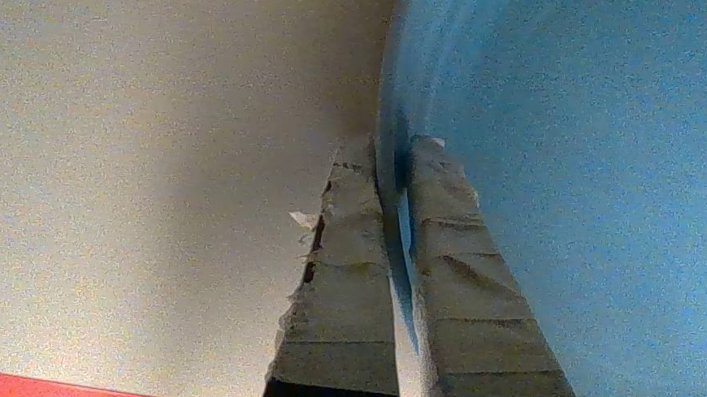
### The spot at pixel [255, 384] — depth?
0.119 m.

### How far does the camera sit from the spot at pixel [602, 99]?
It's 0.154 m away.

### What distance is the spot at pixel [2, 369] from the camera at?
It's 0.107 m away.

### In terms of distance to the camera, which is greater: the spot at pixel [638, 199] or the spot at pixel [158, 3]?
That would be the spot at pixel [638, 199].

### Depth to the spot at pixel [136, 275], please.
Approximately 0.112 m.

